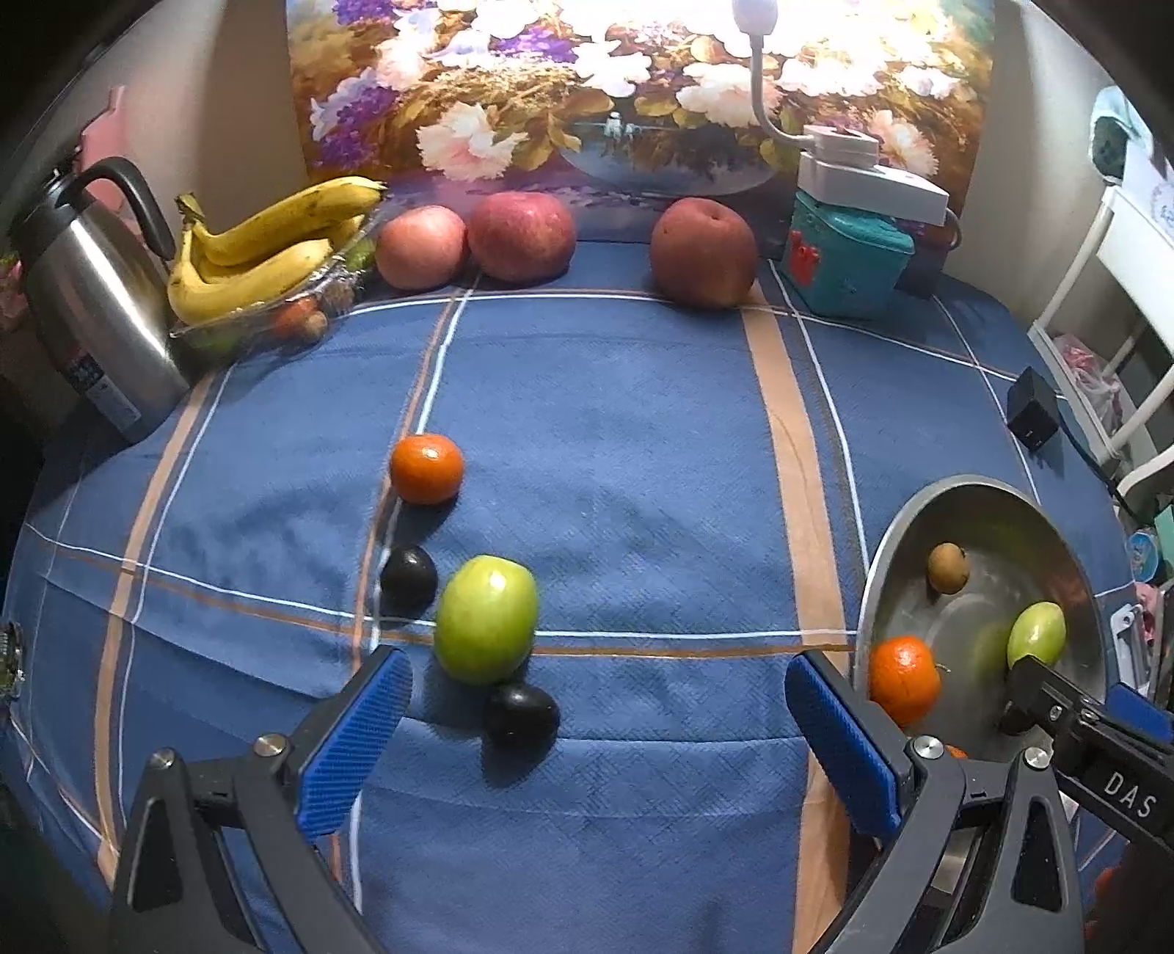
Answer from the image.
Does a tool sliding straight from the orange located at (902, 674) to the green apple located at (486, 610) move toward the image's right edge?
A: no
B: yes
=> A
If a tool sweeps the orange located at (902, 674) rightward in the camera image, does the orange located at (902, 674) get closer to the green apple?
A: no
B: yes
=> A
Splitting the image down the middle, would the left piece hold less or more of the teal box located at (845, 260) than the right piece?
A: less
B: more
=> A
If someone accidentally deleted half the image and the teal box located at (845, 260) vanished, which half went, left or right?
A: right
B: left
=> A
